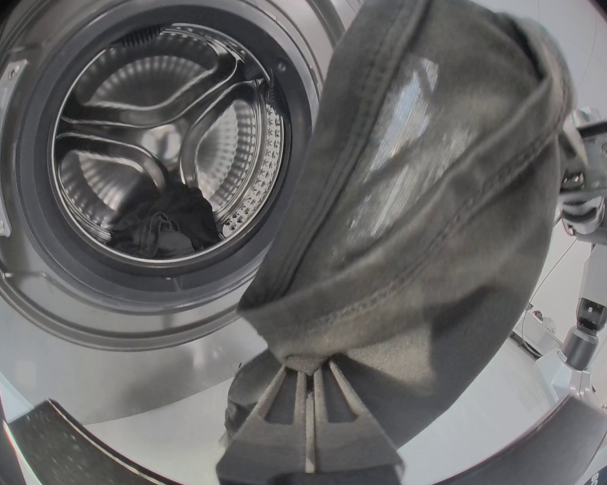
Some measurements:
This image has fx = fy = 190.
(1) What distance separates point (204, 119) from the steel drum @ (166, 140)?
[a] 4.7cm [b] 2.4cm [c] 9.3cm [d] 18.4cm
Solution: [c]
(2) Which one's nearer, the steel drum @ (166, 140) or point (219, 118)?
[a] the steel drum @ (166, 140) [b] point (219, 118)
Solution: [a]
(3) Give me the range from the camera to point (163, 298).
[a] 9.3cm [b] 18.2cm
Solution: [b]
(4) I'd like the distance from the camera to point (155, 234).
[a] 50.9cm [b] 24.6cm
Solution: [b]
